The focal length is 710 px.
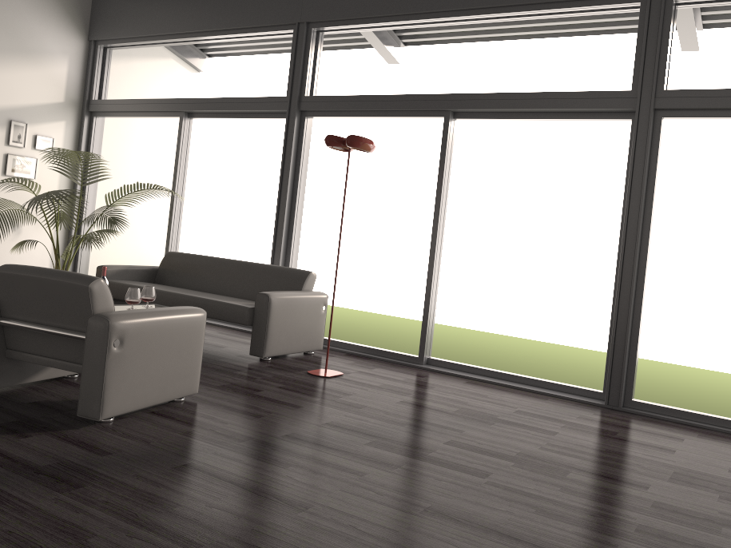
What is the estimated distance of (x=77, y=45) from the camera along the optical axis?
8329mm

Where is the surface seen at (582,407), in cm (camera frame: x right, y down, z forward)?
(157, 96, 516)

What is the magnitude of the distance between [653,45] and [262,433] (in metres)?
3.91

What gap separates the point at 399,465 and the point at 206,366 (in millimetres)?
2244

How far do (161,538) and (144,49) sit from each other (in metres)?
8.10

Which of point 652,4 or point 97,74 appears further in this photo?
point 97,74

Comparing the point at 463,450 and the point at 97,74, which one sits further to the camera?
the point at 97,74

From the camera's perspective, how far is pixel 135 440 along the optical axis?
3328 mm

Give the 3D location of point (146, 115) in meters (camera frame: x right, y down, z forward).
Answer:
(-2.50, -1.81, 8.00)

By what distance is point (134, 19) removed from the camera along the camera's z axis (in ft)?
26.3

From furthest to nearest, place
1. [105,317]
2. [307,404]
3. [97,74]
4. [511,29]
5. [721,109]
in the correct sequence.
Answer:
[97,74] > [511,29] > [721,109] > [307,404] > [105,317]

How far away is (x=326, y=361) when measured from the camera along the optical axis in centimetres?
537

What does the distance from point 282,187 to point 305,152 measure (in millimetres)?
408

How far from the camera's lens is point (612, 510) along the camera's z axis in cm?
308

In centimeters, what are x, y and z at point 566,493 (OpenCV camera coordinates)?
(91, 99, 325)

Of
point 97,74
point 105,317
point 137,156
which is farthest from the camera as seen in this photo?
point 137,156

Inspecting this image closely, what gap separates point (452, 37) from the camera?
7.92 metres

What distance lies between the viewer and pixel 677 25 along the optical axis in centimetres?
632

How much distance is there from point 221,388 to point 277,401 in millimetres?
419

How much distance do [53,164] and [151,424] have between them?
5308 millimetres

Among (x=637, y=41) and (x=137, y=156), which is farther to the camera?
(x=137, y=156)

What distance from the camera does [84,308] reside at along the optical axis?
354cm

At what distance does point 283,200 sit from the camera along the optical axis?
6869mm
